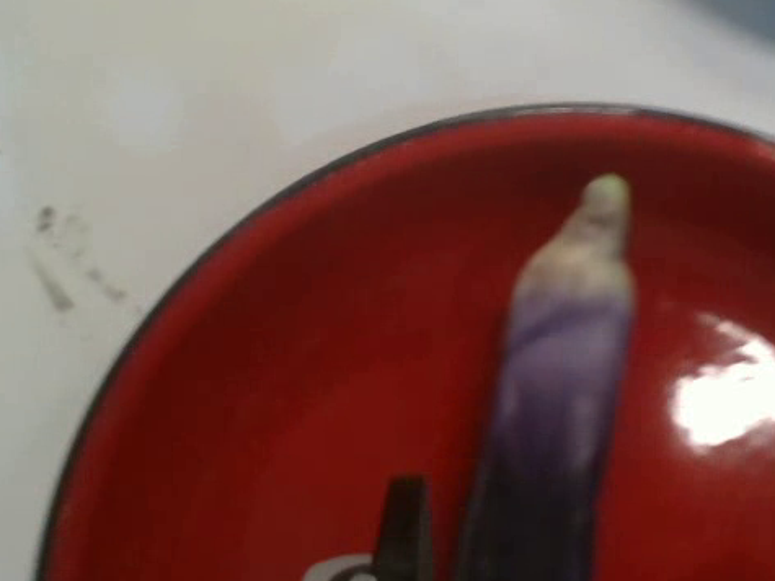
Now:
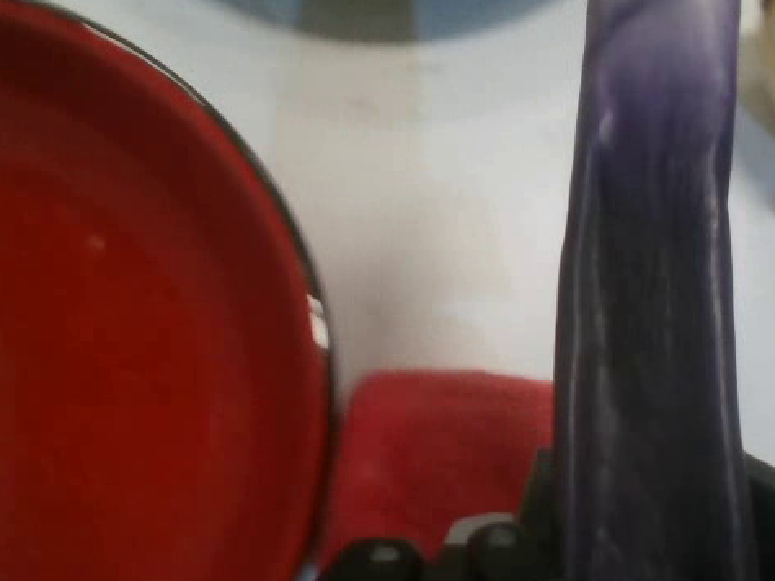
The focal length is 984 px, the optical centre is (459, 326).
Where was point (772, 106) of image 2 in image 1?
out of view
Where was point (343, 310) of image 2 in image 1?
out of view
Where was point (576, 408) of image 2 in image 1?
moved
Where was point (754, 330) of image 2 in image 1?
out of view
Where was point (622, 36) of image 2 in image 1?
moved
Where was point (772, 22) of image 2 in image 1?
out of view
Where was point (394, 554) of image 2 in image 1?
on the gripper
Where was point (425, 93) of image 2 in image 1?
out of view
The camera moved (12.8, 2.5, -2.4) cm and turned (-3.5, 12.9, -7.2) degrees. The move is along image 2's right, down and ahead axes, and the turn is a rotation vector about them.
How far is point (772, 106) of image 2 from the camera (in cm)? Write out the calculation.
Same point in image 1: out of view, so can't triangulate
Depth ~ 35.2 cm
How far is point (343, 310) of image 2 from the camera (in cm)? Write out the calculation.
Same point in image 1: out of view, so can't triangulate
Depth ~ 30.7 cm
